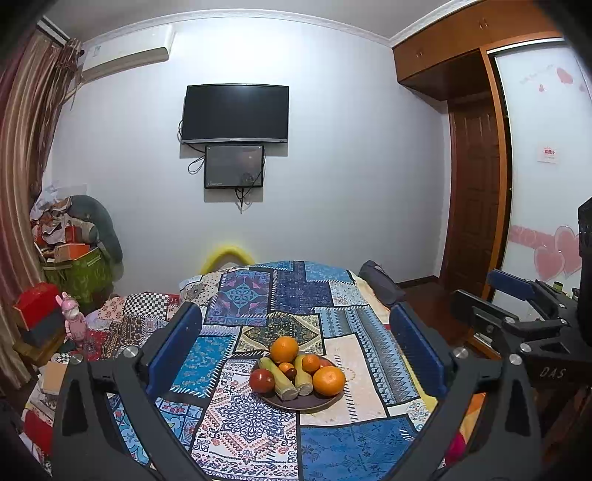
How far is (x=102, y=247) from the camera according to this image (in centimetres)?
115.6

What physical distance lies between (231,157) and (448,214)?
6.956ft

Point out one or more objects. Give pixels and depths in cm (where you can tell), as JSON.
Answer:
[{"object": "plate", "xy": [318, 401], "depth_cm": 35.1}, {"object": "fruit", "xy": [296, 370], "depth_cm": 41.3}, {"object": "tomato", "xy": [262, 380], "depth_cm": 34.9}, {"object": "bed", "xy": [259, 436]}]

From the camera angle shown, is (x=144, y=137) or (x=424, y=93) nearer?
(x=144, y=137)

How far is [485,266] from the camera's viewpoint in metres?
1.55

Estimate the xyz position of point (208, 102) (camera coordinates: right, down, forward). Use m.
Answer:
(-0.584, -0.905, 1.239)

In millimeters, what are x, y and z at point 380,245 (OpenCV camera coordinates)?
(745, 61, 1918)

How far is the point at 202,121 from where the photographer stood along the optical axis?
126.1 centimetres

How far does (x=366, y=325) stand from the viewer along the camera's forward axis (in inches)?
24.05

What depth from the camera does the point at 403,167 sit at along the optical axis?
1.81m

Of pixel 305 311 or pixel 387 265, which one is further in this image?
pixel 387 265

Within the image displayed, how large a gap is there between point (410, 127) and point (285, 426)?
2.27 m

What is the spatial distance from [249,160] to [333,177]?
64.1 centimetres

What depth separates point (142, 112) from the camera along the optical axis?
1171mm

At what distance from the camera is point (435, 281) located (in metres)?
2.18

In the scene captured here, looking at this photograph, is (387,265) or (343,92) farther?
(387,265)

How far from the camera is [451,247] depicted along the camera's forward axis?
6.461ft

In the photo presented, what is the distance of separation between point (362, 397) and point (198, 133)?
1559 mm
